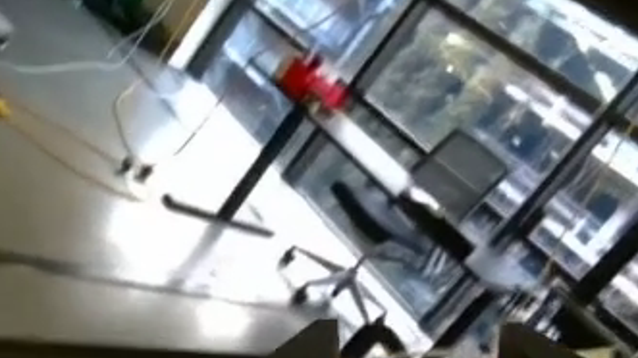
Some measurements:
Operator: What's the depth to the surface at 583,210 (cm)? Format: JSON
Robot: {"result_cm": 349.4}
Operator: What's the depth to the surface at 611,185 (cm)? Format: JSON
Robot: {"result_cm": 343.0}
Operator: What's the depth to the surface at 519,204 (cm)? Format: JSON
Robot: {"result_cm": 370.2}
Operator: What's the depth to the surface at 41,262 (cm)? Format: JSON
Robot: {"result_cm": 201.7}
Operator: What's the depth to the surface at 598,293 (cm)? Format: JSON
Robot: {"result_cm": 123.5}
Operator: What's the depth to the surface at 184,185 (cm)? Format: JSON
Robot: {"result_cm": 332.4}
